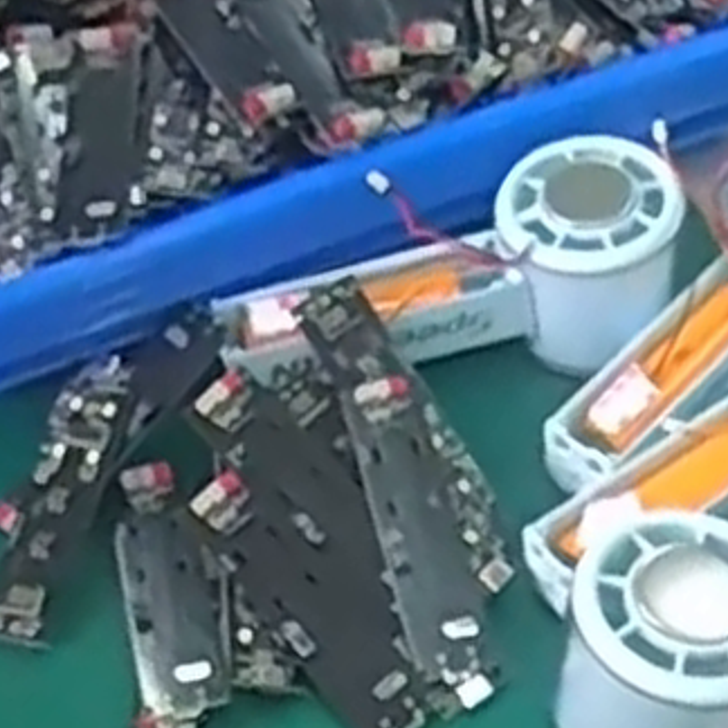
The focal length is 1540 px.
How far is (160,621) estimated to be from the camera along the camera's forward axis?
0.44m

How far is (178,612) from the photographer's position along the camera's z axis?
44.2 centimetres

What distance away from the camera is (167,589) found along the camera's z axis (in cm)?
44.7

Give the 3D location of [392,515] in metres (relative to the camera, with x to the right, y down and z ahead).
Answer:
(0.008, 0.045, 0.452)

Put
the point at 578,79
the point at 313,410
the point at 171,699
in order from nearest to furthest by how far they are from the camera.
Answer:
the point at 171,699
the point at 313,410
the point at 578,79

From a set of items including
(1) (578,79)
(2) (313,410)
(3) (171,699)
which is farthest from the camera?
(1) (578,79)

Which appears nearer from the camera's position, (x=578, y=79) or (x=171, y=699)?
(x=171, y=699)

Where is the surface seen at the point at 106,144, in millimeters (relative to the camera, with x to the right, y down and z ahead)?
(-82, -70, 498)

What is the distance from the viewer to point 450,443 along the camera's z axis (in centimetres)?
47.0

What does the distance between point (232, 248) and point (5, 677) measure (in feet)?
0.49

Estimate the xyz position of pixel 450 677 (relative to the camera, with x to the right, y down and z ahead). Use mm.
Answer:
(24, 88, 431)

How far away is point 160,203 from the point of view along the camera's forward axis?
0.49 meters

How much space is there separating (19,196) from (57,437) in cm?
8.1

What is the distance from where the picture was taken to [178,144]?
498 mm

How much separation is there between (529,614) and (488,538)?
0.086ft

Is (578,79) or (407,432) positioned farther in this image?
(578,79)

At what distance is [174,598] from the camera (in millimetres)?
445

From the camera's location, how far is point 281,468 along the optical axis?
0.46 metres

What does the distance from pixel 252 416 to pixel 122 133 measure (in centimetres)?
10.7

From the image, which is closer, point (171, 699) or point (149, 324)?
point (171, 699)

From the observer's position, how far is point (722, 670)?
37.1 cm

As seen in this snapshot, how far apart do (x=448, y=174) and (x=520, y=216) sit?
0.112 feet

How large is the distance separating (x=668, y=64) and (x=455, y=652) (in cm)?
22.4
